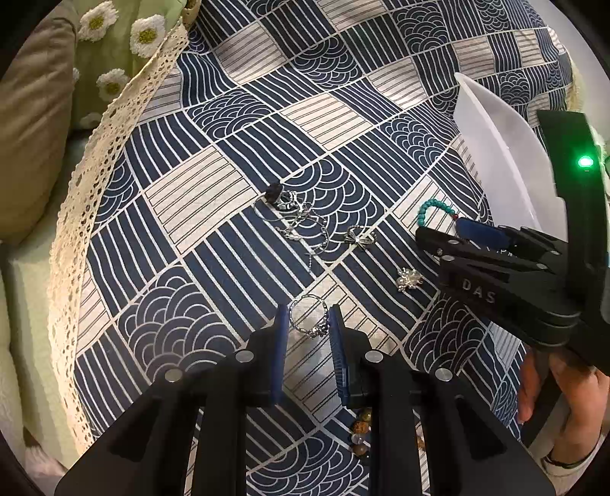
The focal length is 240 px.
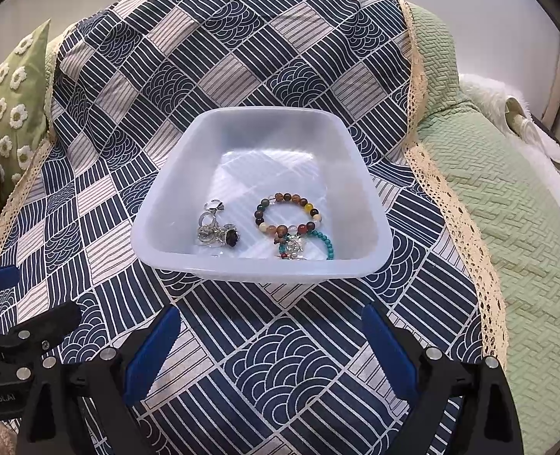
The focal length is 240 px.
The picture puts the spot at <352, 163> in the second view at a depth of 9.4 inches.
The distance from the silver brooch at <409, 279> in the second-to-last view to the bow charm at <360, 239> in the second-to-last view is 1.9 inches.
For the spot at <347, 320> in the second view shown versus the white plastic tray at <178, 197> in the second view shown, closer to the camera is the spot at <347, 320> in the second view shown.
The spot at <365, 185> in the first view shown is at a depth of 7.4 inches.
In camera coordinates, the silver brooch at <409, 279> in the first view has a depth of 6.3 inches.
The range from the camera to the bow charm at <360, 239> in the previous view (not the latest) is 6.7 inches.
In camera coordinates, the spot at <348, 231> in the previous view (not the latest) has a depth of 6.7 inches.
